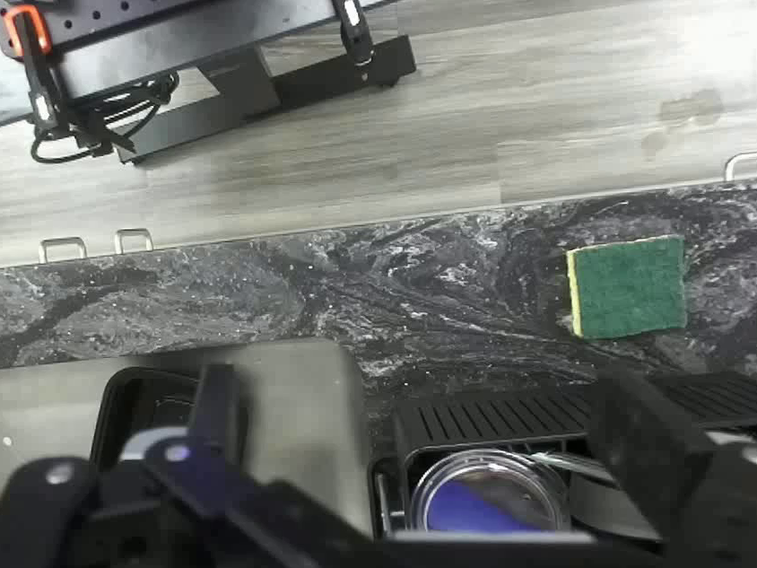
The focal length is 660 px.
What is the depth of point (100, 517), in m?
0.107
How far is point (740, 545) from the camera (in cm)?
8.6
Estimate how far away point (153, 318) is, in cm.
55.2
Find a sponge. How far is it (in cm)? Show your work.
Pixel: (625, 274)
Endpoints: (624, 243), (631, 334)
Size in pixels = √((631 − 624)² + (334 − 243)²) = 91 px
Actual size ≈ 7.1 cm
Distance = focal length × actual size / size in pixels = 660 × 7.1 / 91 = 51.5 cm
